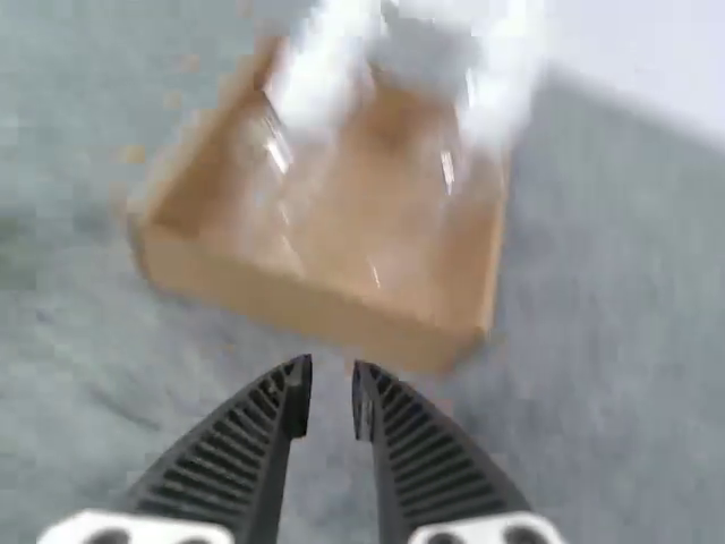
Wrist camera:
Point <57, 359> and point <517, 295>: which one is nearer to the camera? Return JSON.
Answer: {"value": "point <57, 359>"}
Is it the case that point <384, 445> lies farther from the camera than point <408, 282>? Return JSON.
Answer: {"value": false}
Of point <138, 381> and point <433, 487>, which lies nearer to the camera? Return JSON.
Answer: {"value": "point <433, 487>"}
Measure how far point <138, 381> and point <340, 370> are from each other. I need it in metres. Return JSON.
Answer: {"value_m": 0.087}
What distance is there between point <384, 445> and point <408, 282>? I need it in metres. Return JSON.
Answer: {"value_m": 0.188}
